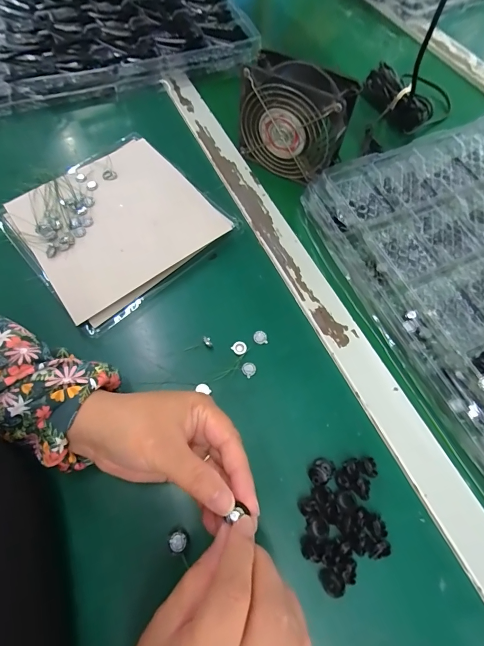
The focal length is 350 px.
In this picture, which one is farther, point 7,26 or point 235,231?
point 7,26

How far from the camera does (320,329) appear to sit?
0.353 meters

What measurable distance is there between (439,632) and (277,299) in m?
0.277

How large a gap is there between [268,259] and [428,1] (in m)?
0.632

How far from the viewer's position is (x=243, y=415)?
0.316m

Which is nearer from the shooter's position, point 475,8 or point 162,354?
point 162,354

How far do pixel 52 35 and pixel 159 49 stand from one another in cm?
17.9

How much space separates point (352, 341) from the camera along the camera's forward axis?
1.155ft

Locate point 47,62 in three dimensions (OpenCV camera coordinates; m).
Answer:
(-0.278, -0.373, 0.450)

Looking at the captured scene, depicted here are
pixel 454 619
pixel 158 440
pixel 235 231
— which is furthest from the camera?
pixel 235 231

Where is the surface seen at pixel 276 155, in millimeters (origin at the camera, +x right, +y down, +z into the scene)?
(41, -211, 427)

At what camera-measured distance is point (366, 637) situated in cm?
26.4

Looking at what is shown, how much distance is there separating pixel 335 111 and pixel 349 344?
0.232 meters

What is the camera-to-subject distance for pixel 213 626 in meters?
0.155

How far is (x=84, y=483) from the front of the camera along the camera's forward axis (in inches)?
11.25

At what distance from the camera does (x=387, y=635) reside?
0.873 feet

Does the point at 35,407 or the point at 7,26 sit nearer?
the point at 35,407

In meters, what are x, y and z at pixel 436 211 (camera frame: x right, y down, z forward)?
(0.211, -0.123, 0.393)

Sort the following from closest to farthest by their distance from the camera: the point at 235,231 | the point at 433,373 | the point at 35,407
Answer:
the point at 35,407, the point at 433,373, the point at 235,231

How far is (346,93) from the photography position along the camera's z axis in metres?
0.355

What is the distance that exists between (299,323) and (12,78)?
499mm

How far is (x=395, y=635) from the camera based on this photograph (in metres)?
0.266
